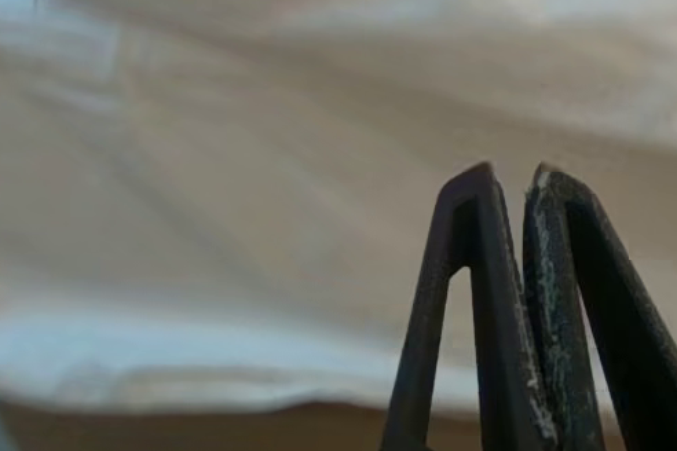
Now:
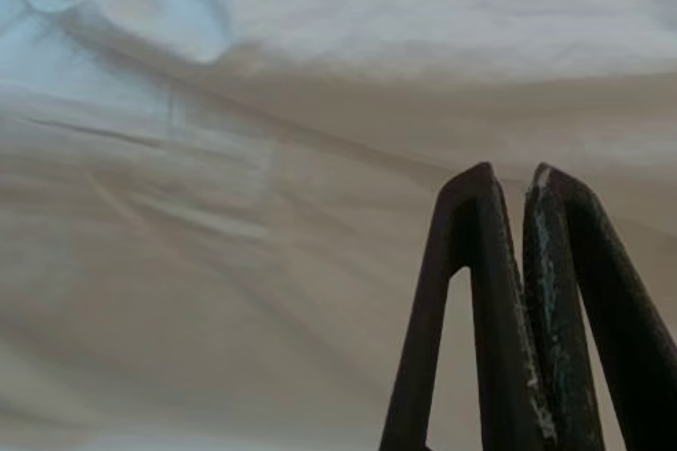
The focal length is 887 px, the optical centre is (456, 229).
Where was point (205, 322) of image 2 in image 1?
[79, 192]
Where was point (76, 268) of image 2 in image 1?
out of view
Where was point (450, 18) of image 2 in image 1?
out of view
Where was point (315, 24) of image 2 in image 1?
out of view
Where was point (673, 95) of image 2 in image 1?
out of view
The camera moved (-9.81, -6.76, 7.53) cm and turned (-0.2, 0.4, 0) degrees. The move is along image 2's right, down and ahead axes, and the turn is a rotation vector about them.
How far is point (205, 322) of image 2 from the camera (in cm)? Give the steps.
Match in image 1: (79, 192)
Lens distortion: small
Without the rotation = (79, 192) rotated by (0.2, -0.4, 0) degrees = (72, 189)
Shift in x = 72 - 205 = -133 px
Pixels from centre = 72 - 456 = -384 px
Depth = (focal length * move right - pixels from centre * move ahead) / shift = (887 * (-9.81) - (-384) * 7.53) / (-133) = (-8701.47 - (-2891.52)) / (-133) = -5809.95 / (-133) = 43.7 cm
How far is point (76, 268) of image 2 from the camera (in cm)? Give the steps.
Match in image 1: out of view, so can't triangulate
Depth by eye ~ 42.2 cm
